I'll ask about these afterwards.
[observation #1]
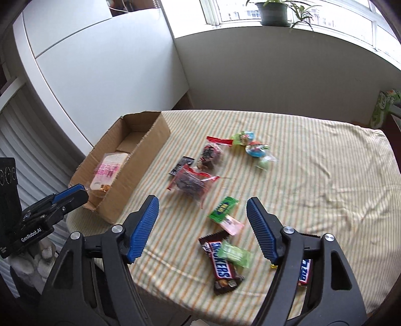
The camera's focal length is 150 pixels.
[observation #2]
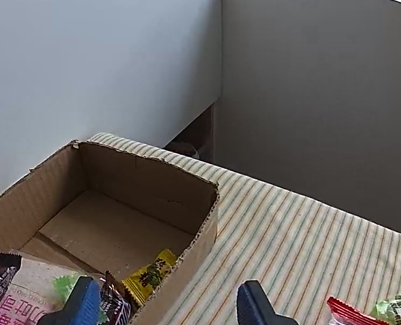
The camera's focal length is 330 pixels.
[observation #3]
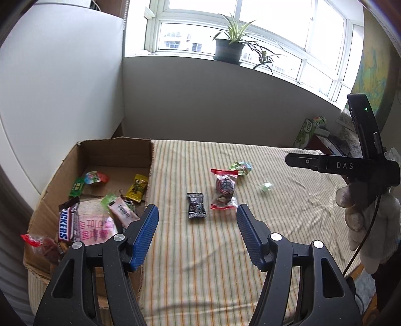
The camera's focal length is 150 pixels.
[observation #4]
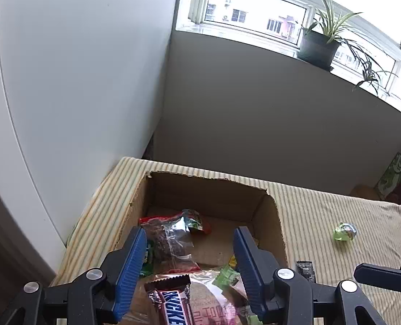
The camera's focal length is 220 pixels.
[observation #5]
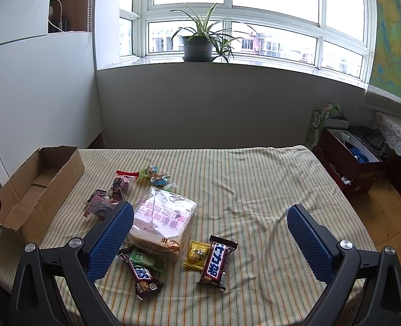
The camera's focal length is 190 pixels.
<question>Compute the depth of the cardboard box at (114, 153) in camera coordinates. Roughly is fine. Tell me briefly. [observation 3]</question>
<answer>About 11 in from the camera.</answer>
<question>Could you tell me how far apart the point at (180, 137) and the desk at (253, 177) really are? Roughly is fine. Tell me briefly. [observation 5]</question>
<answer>Around 23 in.</answer>
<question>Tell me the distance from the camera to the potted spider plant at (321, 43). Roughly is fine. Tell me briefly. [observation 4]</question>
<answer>It's about 23 in away.</answer>
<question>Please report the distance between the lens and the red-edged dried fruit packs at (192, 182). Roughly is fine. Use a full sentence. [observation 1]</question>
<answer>The red-edged dried fruit packs at (192, 182) sit about 9 in away.</answer>
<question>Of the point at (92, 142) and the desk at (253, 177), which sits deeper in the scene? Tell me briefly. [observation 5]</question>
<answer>The point at (92, 142).</answer>
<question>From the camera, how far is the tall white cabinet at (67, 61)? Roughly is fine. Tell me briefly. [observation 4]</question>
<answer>Approximately 7 in.</answer>
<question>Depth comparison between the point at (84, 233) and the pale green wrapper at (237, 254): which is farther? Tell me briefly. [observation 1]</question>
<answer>I'd go with the point at (84, 233).</answer>
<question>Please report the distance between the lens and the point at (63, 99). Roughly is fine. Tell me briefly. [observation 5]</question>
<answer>It's about 21 in away.</answer>
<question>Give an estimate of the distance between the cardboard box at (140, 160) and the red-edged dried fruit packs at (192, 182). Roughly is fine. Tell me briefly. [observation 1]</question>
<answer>5 in</answer>
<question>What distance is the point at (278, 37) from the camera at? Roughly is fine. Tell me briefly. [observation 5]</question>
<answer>The point at (278, 37) sits about 49 in away.</answer>
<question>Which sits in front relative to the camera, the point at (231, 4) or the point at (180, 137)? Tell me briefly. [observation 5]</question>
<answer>The point at (180, 137) is the nearer one.</answer>
